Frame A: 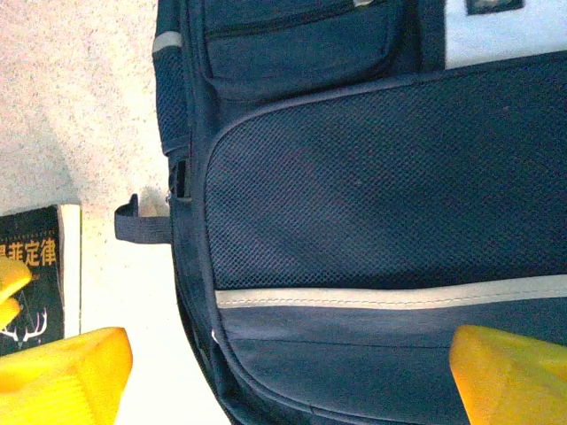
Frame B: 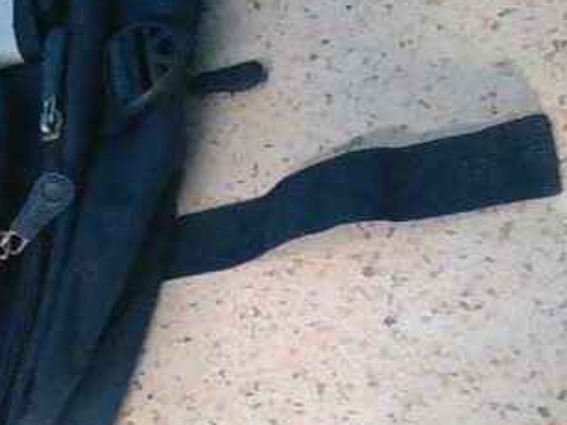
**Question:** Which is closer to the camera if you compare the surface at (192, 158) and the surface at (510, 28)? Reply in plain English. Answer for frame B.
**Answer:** Between the surface at (510, 28) and the surface at (192, 158), the nearer to the camera turns out to be the surface at (510, 28).

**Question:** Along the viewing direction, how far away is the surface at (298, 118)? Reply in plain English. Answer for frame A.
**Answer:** The surface at (298, 118) appears at a camera distance of 18.2 cm.

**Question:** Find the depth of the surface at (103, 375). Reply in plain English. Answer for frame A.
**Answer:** The estimated depth of the surface at (103, 375) from the camera is 8.2 cm.

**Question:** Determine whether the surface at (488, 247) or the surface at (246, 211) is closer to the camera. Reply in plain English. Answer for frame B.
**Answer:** In the comparison between the surface at (488, 247) and the surface at (246, 211), the closer to the camera is the surface at (488, 247).

